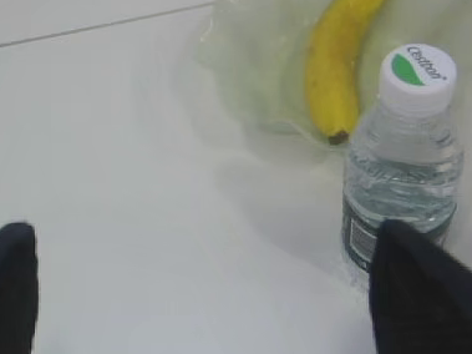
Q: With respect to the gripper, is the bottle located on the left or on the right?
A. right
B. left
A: A
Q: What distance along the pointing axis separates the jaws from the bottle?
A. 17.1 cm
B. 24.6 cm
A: A
